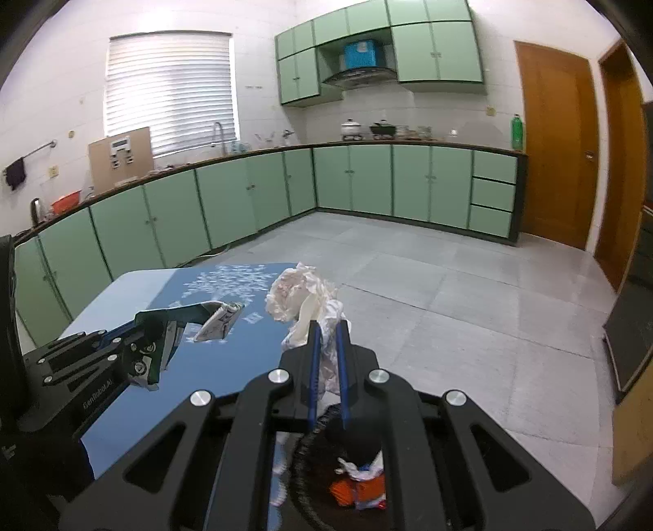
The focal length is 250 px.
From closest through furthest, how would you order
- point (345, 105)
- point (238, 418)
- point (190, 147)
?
1. point (238, 418)
2. point (190, 147)
3. point (345, 105)

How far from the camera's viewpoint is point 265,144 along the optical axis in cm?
255.5

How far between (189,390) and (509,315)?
4.279ft

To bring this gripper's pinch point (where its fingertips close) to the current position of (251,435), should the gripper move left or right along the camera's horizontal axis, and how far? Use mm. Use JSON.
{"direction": "left", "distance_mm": 21}

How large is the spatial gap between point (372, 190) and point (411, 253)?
0.897 meters

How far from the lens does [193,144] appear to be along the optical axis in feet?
6.303

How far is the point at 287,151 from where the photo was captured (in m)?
2.236

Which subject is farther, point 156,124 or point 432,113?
point 432,113

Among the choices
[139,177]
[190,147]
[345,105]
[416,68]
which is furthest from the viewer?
[345,105]

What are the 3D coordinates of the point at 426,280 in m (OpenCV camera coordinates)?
(0.564, 0.072, 1.362)

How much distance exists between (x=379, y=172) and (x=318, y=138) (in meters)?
1.265

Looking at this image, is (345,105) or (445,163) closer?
(445,163)

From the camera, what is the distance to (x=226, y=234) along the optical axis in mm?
1958

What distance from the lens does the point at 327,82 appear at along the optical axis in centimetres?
211.1

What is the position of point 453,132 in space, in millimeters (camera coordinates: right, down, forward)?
(1220, -1315, 1952)

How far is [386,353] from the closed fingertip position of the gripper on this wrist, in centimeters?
88.3

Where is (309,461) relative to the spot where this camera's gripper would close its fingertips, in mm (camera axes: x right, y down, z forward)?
(-35, 317, 224)

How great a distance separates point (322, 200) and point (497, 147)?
194.8 cm

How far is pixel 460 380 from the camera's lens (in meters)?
0.745

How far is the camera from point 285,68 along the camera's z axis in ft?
7.391

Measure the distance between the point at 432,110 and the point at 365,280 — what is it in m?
1.930

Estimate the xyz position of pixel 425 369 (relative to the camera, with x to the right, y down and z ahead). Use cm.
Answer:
(36.0, 37.9, 82.6)

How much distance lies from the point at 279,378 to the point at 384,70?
8.216 feet

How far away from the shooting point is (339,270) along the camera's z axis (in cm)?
155.4

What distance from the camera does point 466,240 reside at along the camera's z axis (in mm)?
1804

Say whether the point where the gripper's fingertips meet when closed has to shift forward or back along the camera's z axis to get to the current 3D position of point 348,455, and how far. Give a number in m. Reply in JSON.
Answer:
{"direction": "forward", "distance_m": 0.325}

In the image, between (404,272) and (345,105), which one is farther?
(345,105)
